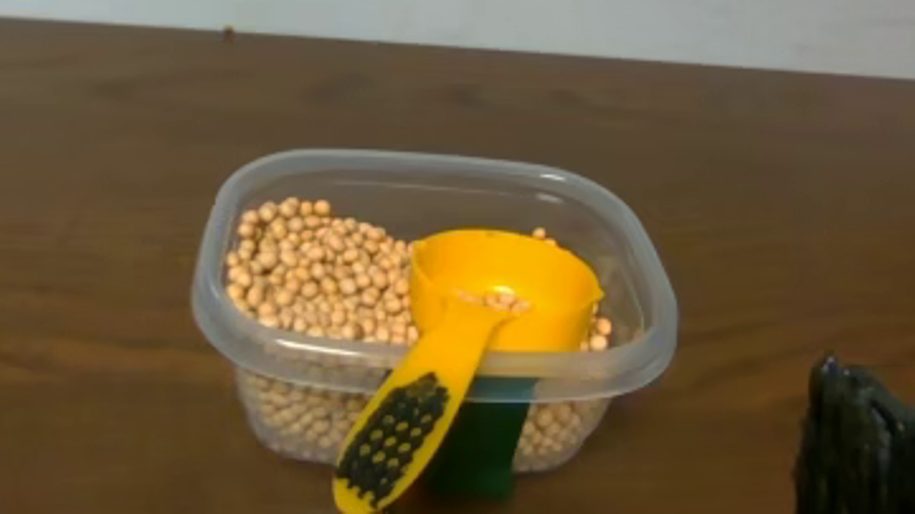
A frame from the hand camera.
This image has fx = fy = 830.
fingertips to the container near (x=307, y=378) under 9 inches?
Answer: yes
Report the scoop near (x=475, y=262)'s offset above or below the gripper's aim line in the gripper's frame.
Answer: The TCP, moving up or down in the gripper frame to center on the scoop near (x=475, y=262), needs to go 3.5 inches down.
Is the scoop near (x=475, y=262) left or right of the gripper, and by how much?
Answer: It's 1.5 inches right.
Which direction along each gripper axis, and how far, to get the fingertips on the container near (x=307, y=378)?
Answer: You'd move 0.7 inches left, 3.2 inches down and 4.7 inches forward.
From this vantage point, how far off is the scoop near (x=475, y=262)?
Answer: 12.3 inches from the camera.
